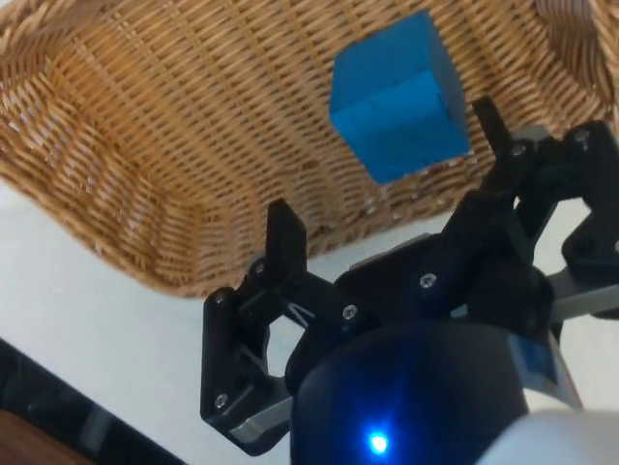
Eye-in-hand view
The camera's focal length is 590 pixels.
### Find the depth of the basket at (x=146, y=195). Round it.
37 cm

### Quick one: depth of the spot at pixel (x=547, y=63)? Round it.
29 cm

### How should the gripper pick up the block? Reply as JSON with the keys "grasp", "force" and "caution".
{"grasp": "close the two fingers on opposite flat faces", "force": "gentle but firm", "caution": "avoid catching the fingers on the basket's sides"}

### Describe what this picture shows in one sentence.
A black robotic gripper with a glowing blue light is open above a white surface, next to a brown wicker basket with a blue cube in it.

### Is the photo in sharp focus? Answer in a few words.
No, it's slightly soft.

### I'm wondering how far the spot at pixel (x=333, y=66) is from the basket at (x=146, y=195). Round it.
14 cm

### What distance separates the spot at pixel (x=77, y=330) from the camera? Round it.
52 cm

